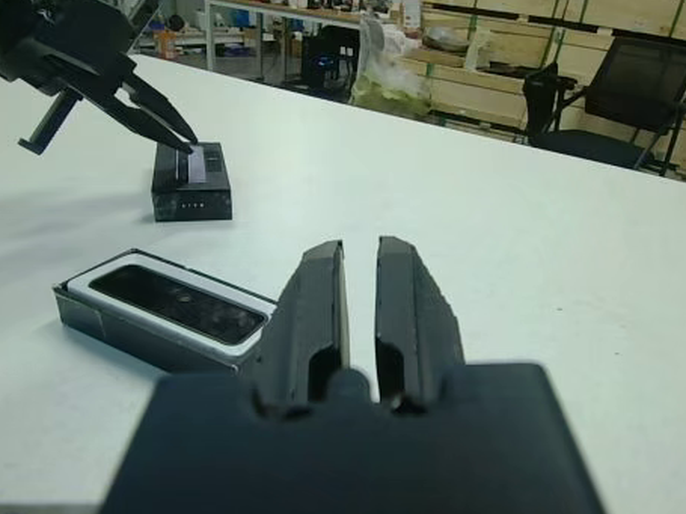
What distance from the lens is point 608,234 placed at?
38.8 cm

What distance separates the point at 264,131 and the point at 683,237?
45.8 centimetres

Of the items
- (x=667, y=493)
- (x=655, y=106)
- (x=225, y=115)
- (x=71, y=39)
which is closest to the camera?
(x=667, y=493)

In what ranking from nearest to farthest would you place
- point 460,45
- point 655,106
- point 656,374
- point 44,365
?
point 44,365 → point 656,374 → point 655,106 → point 460,45

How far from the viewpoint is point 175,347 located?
196mm

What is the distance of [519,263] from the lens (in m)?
0.329

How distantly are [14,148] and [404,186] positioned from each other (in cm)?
36.5

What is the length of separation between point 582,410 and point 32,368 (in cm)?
25.2

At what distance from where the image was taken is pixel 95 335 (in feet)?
0.715

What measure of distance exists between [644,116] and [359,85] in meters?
1.376

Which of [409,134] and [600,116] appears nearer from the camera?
[409,134]

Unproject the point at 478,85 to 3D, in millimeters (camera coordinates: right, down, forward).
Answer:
(740, -936, 2435)

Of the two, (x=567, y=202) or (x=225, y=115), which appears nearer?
(x=567, y=202)

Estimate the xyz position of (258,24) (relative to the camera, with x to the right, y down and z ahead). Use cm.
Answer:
(-72.2, -199.2, 392.6)

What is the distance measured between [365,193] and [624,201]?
28.3 cm

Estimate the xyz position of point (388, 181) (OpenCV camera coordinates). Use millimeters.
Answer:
(46, -76, 451)

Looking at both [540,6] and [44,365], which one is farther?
[540,6]

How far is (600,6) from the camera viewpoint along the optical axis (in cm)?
216.6

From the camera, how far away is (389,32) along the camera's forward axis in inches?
100.29

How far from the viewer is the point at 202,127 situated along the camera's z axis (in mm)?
540

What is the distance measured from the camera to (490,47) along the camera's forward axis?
2618 mm

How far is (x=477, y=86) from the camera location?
2.443m

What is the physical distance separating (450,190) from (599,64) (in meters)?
2.306
